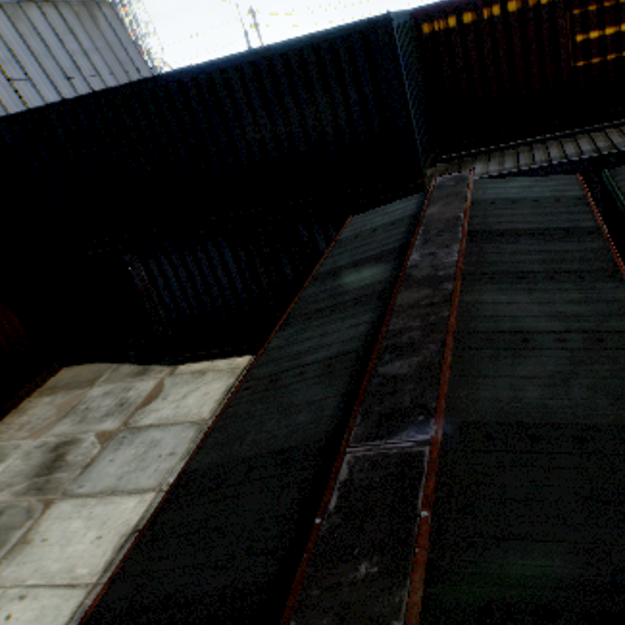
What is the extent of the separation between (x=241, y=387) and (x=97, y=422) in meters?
9.41

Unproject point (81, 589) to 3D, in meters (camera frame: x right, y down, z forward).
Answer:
(-3.15, 3.89, 8.88)

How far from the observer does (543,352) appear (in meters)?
4.05

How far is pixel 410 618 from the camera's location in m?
2.22

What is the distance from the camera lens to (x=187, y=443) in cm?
1164

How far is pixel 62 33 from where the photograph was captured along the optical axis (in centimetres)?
3796

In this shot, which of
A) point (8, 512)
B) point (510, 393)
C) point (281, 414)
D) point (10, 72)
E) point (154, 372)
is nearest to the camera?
point (510, 393)

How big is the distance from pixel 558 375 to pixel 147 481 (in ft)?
28.6

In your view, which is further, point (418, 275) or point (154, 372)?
point (154, 372)

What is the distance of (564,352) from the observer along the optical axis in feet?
13.2

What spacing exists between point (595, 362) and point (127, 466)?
9.57m

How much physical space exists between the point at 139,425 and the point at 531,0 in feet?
37.7

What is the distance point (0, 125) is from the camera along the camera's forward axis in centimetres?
1342

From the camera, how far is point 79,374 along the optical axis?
16.3 metres

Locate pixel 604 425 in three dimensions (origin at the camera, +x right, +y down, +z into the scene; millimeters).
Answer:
(1655, 645, 3259)

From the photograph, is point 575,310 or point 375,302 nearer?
point 575,310

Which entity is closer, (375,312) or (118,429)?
(375,312)

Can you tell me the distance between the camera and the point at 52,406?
1495 cm

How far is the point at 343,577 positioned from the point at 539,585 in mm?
821

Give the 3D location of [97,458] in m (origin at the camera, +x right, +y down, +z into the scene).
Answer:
(-3.98, 2.81, 12.12)

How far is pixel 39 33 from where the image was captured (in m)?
36.2

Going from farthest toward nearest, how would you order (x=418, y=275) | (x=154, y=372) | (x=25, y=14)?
(x=25, y=14)
(x=154, y=372)
(x=418, y=275)

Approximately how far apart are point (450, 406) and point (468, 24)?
11.1 metres
